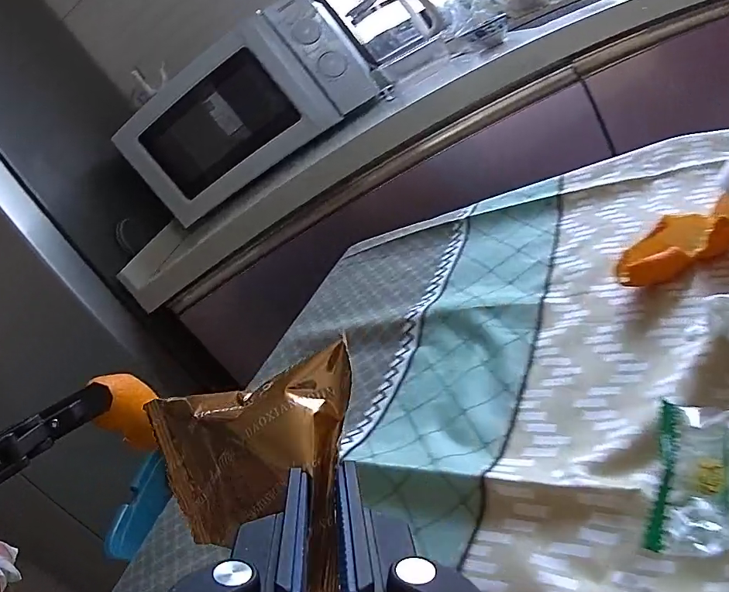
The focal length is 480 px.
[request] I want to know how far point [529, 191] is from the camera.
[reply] 38.1 cm from the camera.
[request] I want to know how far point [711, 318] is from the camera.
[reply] 17.0 cm from the camera.
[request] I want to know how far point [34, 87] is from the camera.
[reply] 73.4 cm from the camera.
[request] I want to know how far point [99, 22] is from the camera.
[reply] 96.9 cm from the camera.
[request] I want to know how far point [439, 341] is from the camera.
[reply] 29.7 cm from the camera.
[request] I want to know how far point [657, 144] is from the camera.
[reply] 31.4 cm from the camera.
